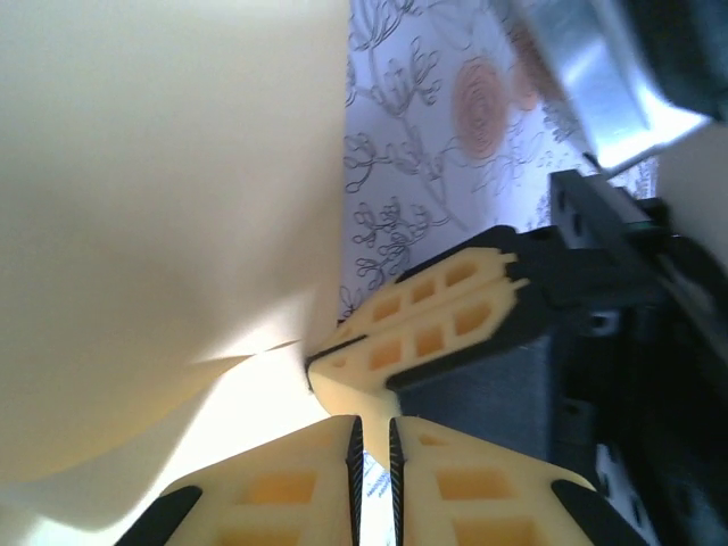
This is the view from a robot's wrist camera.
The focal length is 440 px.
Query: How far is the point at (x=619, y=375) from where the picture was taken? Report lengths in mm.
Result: 97 mm.
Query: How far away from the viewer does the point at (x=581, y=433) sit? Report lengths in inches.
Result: 4.0 in.
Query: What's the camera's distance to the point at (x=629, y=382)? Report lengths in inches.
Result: 3.7 in.
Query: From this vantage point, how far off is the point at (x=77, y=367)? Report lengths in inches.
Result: 3.5 in.
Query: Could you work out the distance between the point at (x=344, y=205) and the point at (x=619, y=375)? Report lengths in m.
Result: 0.083 m.
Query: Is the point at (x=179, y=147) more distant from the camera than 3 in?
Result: Yep.
